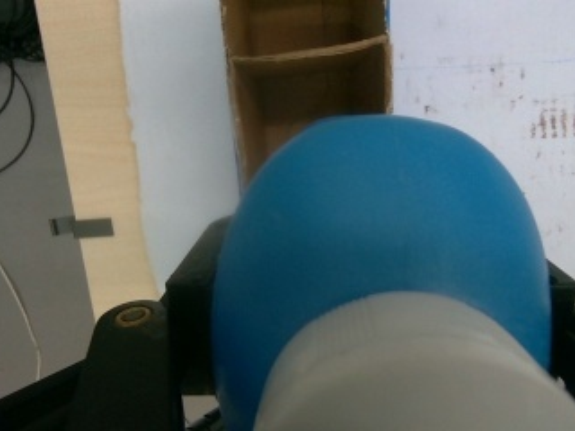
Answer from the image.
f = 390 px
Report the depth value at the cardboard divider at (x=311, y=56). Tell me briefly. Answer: The cardboard divider at (x=311, y=56) appears at a camera distance of 0.236 m.
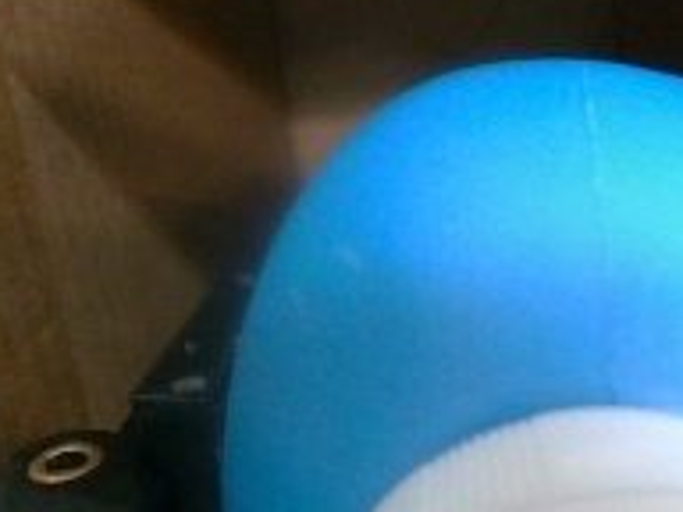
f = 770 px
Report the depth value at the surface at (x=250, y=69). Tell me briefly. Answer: The surface at (x=250, y=69) appears at a camera distance of 0.178 m.
